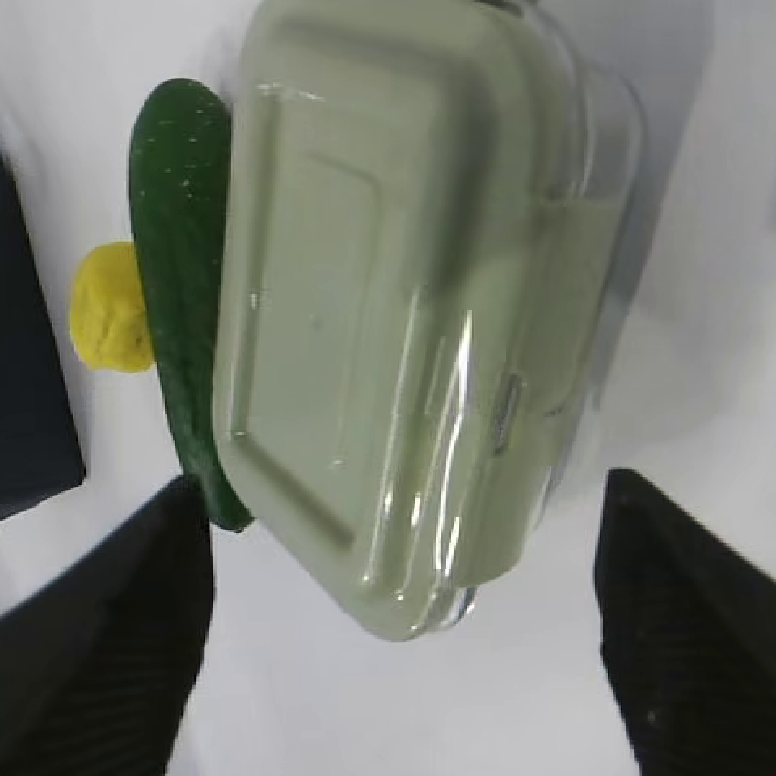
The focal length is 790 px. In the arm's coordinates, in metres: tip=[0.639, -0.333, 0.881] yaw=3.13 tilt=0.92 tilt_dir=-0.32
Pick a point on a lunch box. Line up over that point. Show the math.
Lunch box: pixel (404, 307)
Where the gripper would land: (698, 427)
Offset right in the image: about -0.027 m
Offset up in the image: about 0.029 m
Image right, in the arm's axes = (cos(yaw), sin(yaw)) = (cos(3.13), sin(3.13)) = (-1.000, 0.012)
Image up, in the arm's axes = (-sin(yaw), cos(yaw)) = (-0.012, -1.000)
Move = offset right * image right + offset up * image up = -0.027 * (-1.000, 0.012) + 0.029 * (-0.012, -1.000) = (0.027, -0.029) m
New position = tip + move = (0.639, -0.333) + (0.027, -0.029) = (0.666, -0.362) m
Distance to move = sqrt(0.027^2 + (-0.029)^2) = 0.040 m
Lined up before moving (within 0.02 m)? 0.040 >= 0.02, so no
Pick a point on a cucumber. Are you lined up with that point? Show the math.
Cucumber: pixel (186, 259)
Where the gripper would land: (698, 427)
Offset right in the image: about -0.173 m
Offset up in the image: about 0.031 m
Image right, in the arm's axes = (cos(yaw), sin(yaw)) = (cos(3.13), sin(3.13)) = (-1.000, 0.012)
Image up, in the arm's axes = (-sin(yaw), cos(yaw)) = (-0.012, -1.000)
Move = offset right * image right + offset up * image up = -0.173 * (-1.000, 0.012) + 0.031 * (-0.012, -1.000) = (0.173, -0.033) m
New position = tip + move = (0.639, -0.333) + (0.173, -0.033) = (0.812, -0.366) m
Distance to move = sqrt(0.173^2 + (-0.033)^2) = 0.176 m
Lined up (within 0.02 m)? 0.176 >= 0.02, so no
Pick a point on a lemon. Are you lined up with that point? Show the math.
Lemon: pixel (112, 314)
Where the gripper would land: (698, 427)
Offset right in the image: about -0.247 m
Offset up in the image: about 0.004 m
Image right, in the arm's axes = (cos(yaw), sin(yaw)) = (cos(3.13), sin(3.13)) = (-1.000, 0.012)
Image up, in the arm's axes = (-sin(yaw), cos(yaw)) = (-0.012, -1.000)
Move = offset right * image right + offset up * image up = -0.247 * (-1.000, 0.012) + 0.004 * (-0.012, -1.000) = (0.247, -0.007) m
New position = tip + move = (0.639, -0.333) + (0.247, -0.007) = (0.886, -0.340) m
Distance to move = sqrt(0.247^2 + (-0.007)^2) = 0.247 m
Lined up (within 0.02 m)? 0.247 >= 0.02, so no
